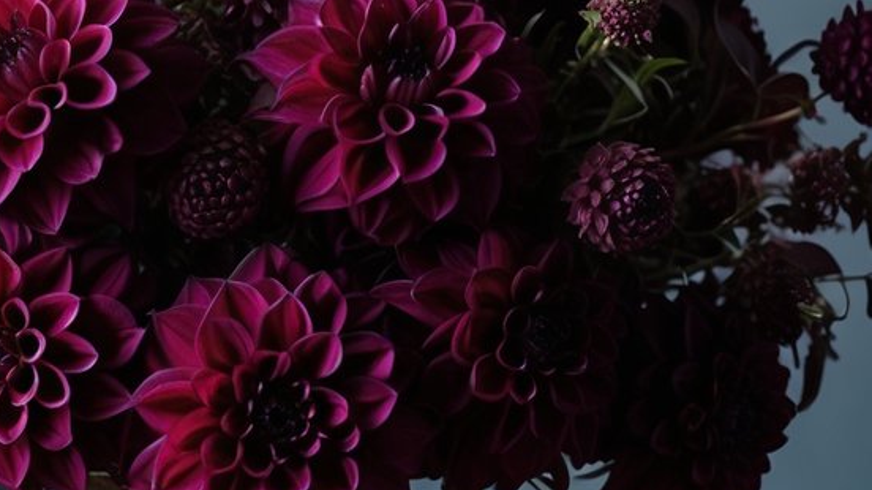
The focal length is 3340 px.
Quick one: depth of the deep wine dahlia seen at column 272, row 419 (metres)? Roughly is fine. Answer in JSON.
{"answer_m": 1.30}

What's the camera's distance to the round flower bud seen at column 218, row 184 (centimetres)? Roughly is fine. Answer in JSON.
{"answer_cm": 133}

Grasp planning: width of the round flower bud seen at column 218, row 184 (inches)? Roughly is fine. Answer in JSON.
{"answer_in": 2}

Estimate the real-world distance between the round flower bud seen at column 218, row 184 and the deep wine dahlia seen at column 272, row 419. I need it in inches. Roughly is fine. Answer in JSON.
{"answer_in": 4}

